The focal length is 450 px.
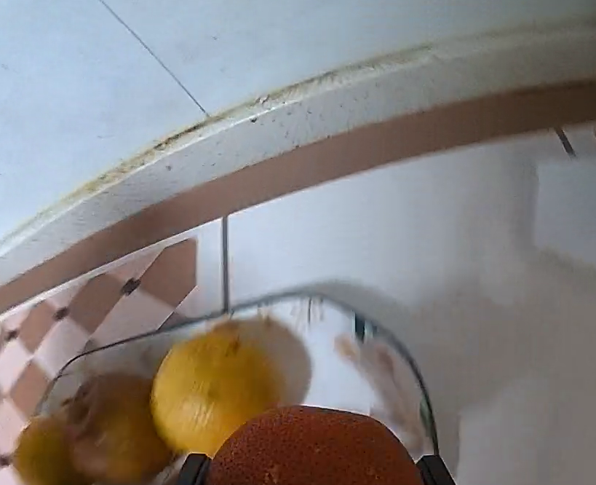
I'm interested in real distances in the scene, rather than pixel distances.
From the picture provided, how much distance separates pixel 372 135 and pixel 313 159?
0.138 ft

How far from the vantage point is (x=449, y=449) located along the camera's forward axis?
0.612 feet

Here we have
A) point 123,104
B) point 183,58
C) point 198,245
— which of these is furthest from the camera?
point 198,245

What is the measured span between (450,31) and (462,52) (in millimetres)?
15

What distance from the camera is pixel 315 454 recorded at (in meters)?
0.09

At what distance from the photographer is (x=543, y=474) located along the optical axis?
0.16m

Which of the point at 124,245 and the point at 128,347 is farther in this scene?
the point at 124,245

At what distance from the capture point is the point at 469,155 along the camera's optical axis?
25.6 cm

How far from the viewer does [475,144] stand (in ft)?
0.85

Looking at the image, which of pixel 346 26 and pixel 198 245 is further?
pixel 198 245

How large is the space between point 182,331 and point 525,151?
22.8 centimetres

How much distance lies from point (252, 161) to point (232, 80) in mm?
66

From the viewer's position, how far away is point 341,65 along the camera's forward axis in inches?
10.39

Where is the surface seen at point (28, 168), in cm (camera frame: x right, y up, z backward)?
(-20.1, 6.7, -29.4)

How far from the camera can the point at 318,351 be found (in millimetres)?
222

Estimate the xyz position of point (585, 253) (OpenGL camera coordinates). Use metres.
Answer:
(0.145, 0.002, -0.196)

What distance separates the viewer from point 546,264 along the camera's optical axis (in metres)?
0.21

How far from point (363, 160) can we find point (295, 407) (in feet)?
0.68

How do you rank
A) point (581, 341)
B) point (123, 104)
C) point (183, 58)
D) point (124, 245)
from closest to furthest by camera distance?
point (581, 341) < point (183, 58) < point (123, 104) < point (124, 245)

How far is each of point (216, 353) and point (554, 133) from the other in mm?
233

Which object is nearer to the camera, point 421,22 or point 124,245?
point 421,22

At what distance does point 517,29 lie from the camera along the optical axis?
23.2 cm

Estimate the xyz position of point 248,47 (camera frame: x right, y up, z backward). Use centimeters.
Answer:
(-2.9, 11.6, -24.6)
